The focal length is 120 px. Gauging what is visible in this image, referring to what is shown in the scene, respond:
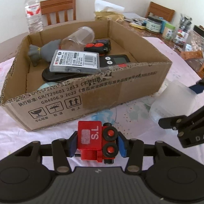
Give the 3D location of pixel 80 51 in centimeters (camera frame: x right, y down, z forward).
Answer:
(-4.3, -10.0, 21.8)

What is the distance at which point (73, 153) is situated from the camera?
10.5 centimetres

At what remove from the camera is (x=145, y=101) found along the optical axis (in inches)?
8.24

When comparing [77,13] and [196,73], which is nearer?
[196,73]

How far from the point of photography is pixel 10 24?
2.352ft

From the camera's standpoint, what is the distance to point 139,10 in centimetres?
112.0

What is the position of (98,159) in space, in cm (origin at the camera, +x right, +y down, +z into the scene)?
(-0.3, 6.7, 12.7)

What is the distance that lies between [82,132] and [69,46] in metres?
0.185

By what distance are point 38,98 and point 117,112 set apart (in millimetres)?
123

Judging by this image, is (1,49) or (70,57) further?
(1,49)

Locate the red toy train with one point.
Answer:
[96, 142]

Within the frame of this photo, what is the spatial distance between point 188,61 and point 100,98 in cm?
35.9

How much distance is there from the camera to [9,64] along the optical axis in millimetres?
263

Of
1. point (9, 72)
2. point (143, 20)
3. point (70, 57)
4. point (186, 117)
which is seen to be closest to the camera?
point (186, 117)

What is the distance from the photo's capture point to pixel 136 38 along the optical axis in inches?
9.07

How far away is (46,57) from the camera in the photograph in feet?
0.708

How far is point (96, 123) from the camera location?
0.140 meters

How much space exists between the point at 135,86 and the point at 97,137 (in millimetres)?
92
